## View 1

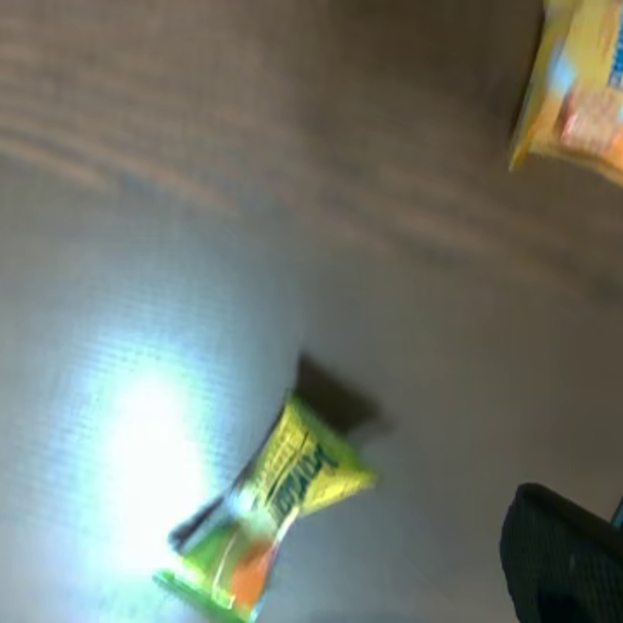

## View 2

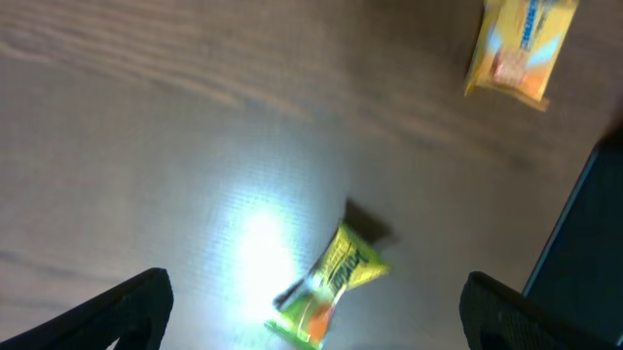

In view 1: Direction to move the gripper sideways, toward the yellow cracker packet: right.
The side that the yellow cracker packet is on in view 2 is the right.
